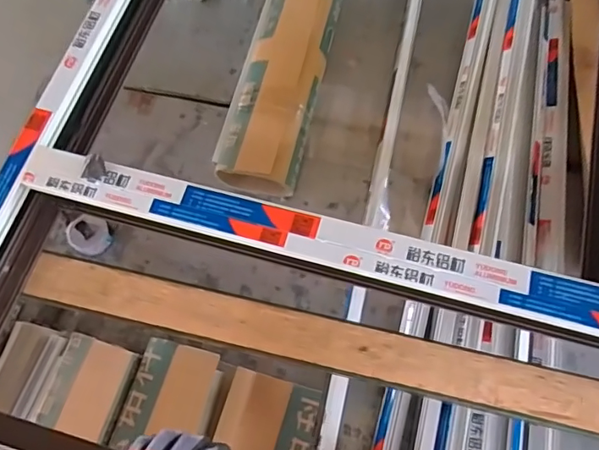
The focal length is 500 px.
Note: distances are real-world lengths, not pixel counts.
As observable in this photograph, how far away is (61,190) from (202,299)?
199mm

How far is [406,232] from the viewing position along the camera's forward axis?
2.520ft

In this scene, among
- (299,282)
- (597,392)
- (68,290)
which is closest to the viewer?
(597,392)

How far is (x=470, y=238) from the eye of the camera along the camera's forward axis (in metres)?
0.750

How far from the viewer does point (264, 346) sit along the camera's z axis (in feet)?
1.796

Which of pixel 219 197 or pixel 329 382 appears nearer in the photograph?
pixel 219 197

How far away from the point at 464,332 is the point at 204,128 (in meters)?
0.562

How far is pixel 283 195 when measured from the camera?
2.724 ft

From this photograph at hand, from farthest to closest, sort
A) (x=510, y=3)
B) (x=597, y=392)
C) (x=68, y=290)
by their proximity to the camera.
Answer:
(x=510, y=3)
(x=68, y=290)
(x=597, y=392)

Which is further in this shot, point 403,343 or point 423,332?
point 423,332

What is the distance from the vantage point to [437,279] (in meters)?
0.505

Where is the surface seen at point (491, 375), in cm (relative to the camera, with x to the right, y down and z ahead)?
(20.3, 16.0, 52.6)

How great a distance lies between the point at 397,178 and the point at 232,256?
0.309 m

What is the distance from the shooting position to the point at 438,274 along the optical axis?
505mm

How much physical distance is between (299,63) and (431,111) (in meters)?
0.256

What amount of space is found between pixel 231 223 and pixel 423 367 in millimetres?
254

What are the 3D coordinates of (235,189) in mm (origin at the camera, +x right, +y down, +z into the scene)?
(-107, -60, 831)

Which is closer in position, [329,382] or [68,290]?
[68,290]

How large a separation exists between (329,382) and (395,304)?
163 mm

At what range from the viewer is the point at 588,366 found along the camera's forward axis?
722mm

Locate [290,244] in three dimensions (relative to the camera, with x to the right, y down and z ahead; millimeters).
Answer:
(-9, 20, 527)

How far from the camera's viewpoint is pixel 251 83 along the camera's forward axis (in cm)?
85.7

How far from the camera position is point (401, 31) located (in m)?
0.956
